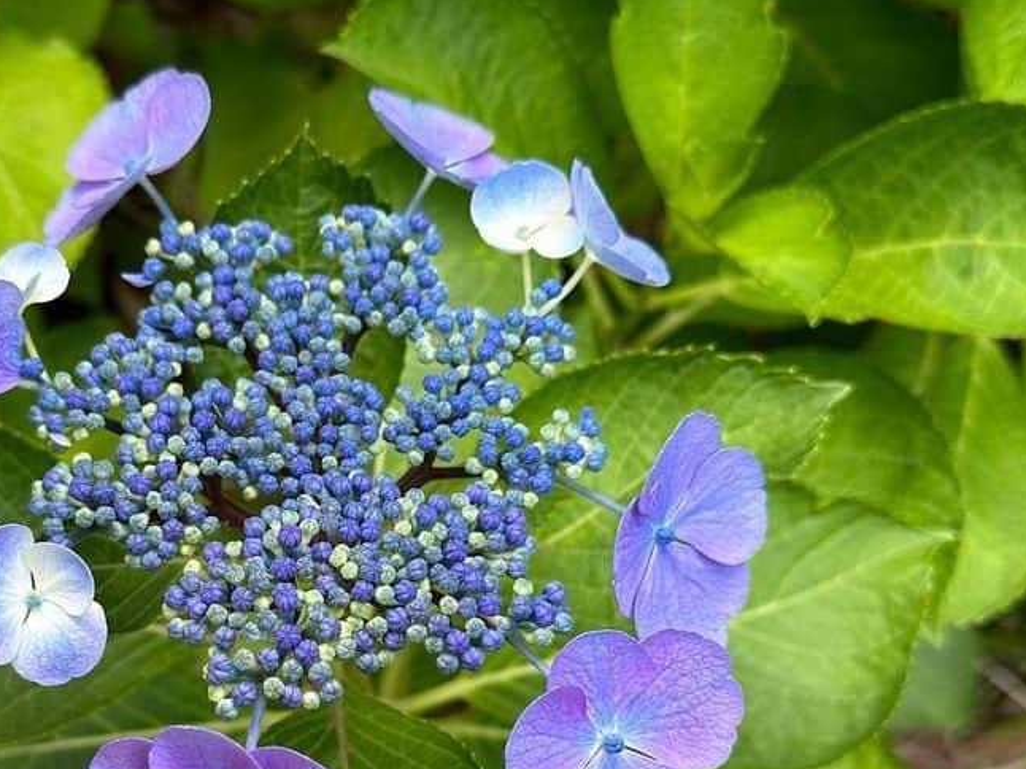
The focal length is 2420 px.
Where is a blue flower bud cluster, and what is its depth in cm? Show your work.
Pixel: (315, 453)
Edges: (46, 377), (561, 593)
Size in the image = sqrt((561 - 46)^2 + (593 - 377)^2) = 558 px
Physical size ≈ 7.7 cm
Distance = focal length * physical size / size in the image = 2420 * 7.7 / 558 = 33.4 cm
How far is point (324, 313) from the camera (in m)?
0.338
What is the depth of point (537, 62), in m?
0.399
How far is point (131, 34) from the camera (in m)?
0.541
